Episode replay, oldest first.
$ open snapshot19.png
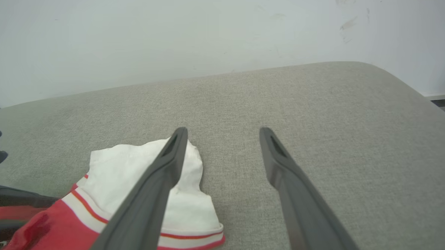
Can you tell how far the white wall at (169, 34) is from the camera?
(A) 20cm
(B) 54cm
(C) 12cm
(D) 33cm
B
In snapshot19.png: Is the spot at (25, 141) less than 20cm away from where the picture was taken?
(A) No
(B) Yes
A
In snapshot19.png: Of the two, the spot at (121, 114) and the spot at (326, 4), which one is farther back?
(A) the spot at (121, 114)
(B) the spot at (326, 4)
B
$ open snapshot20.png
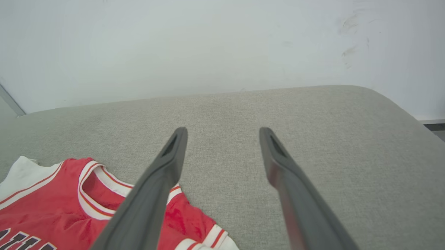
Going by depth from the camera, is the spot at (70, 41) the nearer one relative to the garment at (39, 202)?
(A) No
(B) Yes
A
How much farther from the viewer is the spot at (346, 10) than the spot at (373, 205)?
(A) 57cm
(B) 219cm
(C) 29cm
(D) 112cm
C
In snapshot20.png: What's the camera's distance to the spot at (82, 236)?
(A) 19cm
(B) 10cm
A
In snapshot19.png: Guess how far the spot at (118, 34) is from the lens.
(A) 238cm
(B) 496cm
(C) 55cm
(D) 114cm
C
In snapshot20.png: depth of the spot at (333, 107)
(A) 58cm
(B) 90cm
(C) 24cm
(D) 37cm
D
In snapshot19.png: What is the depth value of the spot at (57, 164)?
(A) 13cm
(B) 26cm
B
